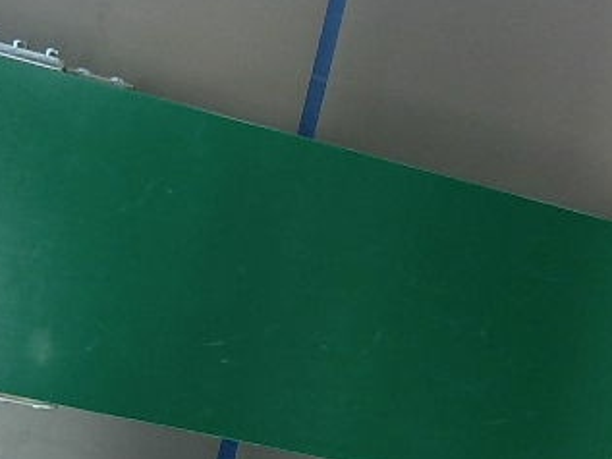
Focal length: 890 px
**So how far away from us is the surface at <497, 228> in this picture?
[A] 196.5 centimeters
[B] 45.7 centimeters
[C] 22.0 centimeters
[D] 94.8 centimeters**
[B]

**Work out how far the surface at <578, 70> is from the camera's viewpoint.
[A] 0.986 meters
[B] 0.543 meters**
[B]

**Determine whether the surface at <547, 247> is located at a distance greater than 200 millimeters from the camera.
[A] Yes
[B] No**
[A]

